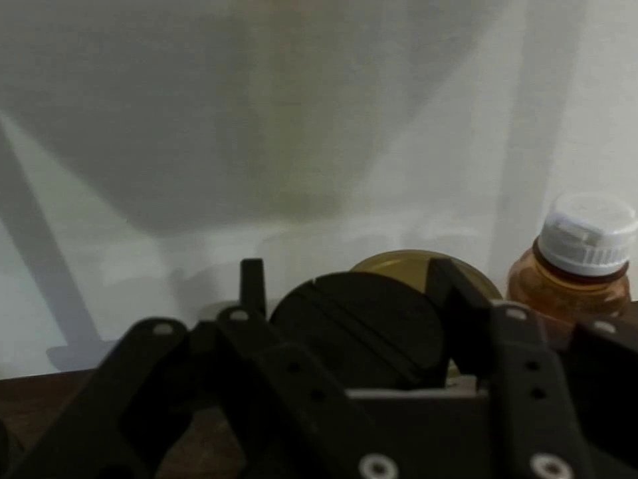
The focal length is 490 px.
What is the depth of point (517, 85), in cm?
34.2
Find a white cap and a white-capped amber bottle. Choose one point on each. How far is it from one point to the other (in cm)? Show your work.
White cap: at (591, 227), depth ≈ 17.2 cm
White-capped amber bottle: at (569, 283), depth ≈ 18.4 cm
Gap in the image plane ≈ 2.1 cm
Depth gap = 18.4 − 17.2 = 1.2 cm
Straight-line distance = √(gap in the image plane² + depth gap²) = √(2.1² + 1.2²) = 2.4 cm
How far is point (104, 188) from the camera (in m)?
0.38
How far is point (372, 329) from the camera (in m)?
0.15
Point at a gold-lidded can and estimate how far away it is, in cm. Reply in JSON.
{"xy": [401, 265], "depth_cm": 22.9}
